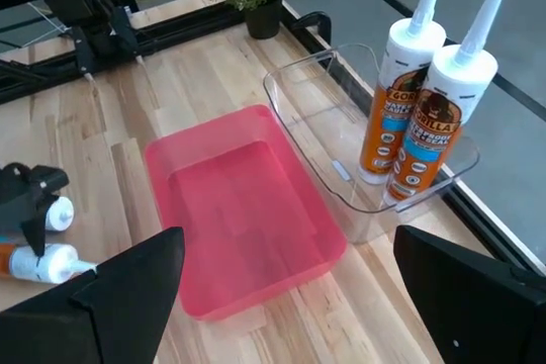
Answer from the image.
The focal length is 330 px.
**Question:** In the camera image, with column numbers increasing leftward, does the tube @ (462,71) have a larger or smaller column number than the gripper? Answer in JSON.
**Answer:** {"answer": "smaller"}

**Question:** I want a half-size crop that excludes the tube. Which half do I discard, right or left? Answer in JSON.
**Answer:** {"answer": "right"}

